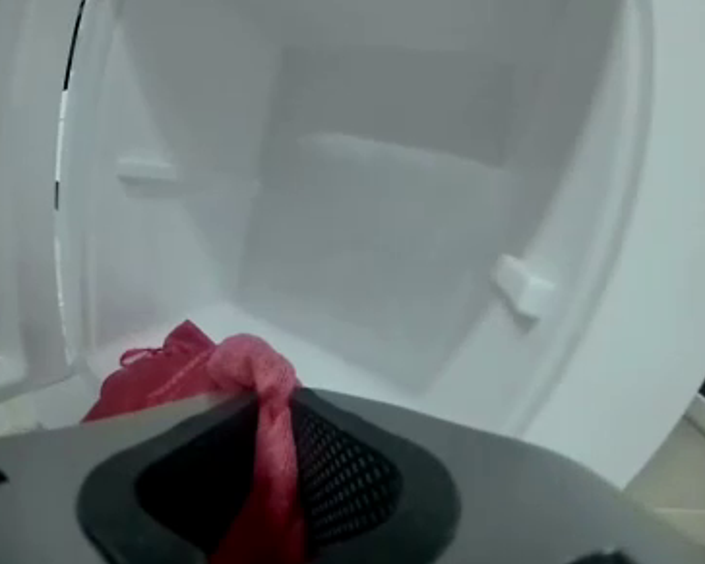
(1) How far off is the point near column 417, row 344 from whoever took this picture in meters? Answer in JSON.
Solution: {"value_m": 0.240}
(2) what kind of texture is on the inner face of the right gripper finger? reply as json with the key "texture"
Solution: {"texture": "mesh-like grid"}
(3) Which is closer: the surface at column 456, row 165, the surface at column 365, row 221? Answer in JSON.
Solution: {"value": "surface at column 456, row 165"}
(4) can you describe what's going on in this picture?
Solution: a gripper with dark fingers is holding a bunched piece of reddish-pink cloth. behind it is the inside of a white, mostly empty compartment with small ledges on the side walls. a bit of light-coloured floor shows at the lower right.
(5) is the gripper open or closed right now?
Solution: it's closed on the cloth.
